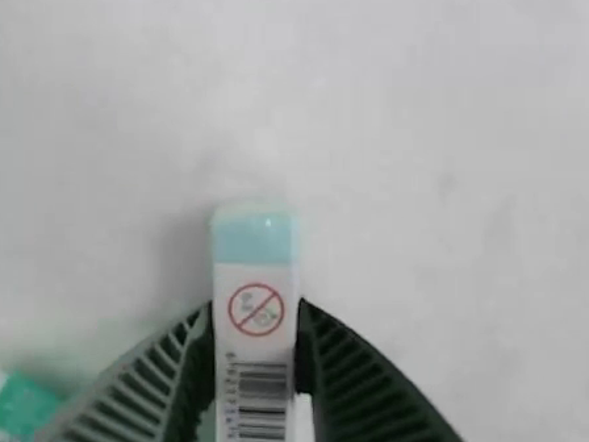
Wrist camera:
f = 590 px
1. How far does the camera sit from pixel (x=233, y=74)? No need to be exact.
12 cm
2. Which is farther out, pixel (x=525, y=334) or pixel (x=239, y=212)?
pixel (x=525, y=334)
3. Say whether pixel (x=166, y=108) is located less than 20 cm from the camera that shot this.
yes
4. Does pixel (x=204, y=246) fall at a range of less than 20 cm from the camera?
yes
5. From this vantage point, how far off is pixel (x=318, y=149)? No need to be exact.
13 cm
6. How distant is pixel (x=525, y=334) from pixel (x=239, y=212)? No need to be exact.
7 cm
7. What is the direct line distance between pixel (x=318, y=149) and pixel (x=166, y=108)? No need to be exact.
3 cm
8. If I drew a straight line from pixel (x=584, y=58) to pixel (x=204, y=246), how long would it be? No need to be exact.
9 cm
